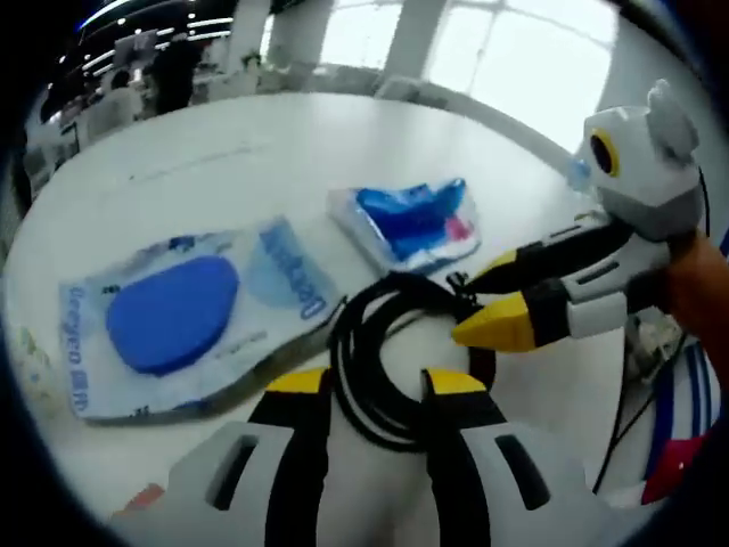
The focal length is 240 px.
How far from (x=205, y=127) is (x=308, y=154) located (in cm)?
30.3

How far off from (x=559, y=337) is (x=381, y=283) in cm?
11.6

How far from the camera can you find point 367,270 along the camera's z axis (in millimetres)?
182

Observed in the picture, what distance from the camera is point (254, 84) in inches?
78.88

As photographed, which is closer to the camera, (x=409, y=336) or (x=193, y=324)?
(x=193, y=324)

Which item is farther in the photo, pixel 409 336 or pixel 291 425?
pixel 409 336

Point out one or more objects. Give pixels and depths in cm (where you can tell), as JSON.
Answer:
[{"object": "coiled black cable", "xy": [393, 342]}, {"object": "crinkled blue packet", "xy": [410, 217], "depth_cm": 20.1}, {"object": "white table", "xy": [228, 160], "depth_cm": 26.3}]

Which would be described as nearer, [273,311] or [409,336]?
[273,311]

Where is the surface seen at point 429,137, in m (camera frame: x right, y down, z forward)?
(0.142, -0.329, 0.541)

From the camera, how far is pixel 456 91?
1.824m

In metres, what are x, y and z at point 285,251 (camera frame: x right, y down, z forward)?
(-0.058, -0.010, 0.151)

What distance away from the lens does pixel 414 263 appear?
0.604ft

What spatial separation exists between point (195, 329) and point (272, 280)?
5.9cm

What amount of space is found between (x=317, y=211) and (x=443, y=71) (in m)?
2.676

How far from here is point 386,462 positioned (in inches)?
3.70

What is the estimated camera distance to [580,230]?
4.47 inches

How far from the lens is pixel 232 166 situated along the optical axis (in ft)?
0.827

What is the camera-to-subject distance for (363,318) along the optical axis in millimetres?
150
